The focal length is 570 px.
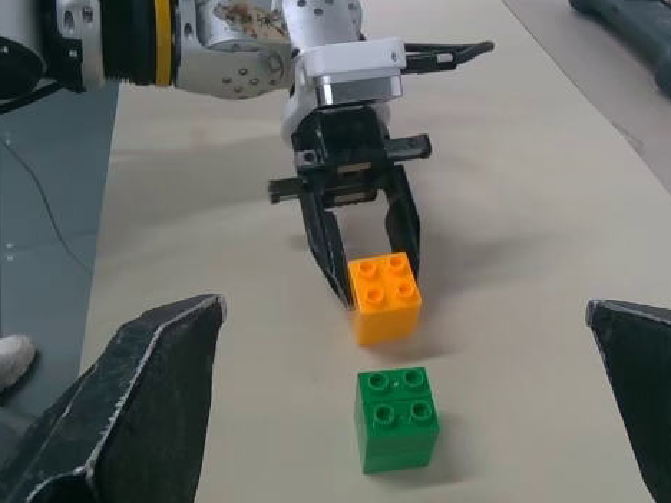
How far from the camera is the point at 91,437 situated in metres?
0.061

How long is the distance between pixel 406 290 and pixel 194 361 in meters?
0.196

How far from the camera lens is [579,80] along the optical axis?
0.498 m

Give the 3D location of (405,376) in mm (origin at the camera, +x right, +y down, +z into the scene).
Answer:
(30, 53, 240)

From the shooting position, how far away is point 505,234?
1.171 ft

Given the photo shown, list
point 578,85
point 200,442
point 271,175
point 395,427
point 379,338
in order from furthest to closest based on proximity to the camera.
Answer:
1. point 578,85
2. point 271,175
3. point 379,338
4. point 395,427
5. point 200,442

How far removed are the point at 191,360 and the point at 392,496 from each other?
0.191 metres

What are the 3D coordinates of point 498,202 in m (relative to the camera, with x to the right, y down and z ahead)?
(0.110, -0.032, 0.376)

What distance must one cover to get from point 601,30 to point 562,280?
1.215ft

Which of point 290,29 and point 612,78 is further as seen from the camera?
point 612,78

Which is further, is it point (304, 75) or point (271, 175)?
point (271, 175)

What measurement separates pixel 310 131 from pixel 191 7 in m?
0.101

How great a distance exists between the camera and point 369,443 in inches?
9.07

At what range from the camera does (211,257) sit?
34.1cm

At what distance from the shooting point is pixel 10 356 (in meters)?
1.104

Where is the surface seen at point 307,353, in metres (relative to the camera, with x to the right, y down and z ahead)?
(-0.014, 0.053, 0.295)

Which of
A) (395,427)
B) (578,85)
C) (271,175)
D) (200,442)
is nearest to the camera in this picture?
(200,442)

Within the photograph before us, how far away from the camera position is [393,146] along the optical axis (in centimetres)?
30.1

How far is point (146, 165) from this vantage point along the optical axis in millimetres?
397

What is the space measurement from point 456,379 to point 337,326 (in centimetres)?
6.8

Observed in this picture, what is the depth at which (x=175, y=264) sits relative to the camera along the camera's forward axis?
33.7 centimetres

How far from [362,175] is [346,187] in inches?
0.44

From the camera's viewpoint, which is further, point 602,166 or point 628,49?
point 628,49
